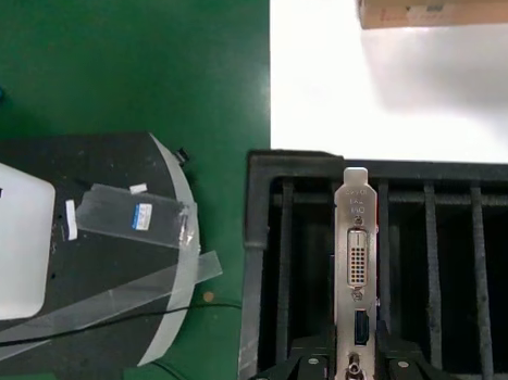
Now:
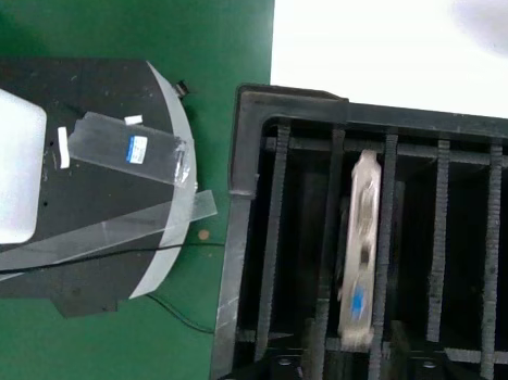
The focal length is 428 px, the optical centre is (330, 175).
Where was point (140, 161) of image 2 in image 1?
[146, 227]
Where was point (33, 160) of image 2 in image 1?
[42, 233]
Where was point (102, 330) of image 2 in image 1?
out of view
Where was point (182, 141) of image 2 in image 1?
[185, 206]
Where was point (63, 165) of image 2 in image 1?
[71, 237]
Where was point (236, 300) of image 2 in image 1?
[256, 341]
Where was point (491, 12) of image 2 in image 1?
[461, 71]
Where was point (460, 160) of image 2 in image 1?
[445, 201]
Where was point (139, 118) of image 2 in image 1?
[144, 187]
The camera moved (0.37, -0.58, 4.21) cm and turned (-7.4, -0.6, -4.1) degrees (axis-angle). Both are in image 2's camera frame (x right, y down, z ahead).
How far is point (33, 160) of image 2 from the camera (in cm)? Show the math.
In image 1: (42, 233)
Lens distortion: too large to triangulate
Depth ≈ 82.6 cm
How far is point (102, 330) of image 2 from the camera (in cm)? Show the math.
In image 1: out of view, so can't triangulate
Depth ≈ 105.0 cm
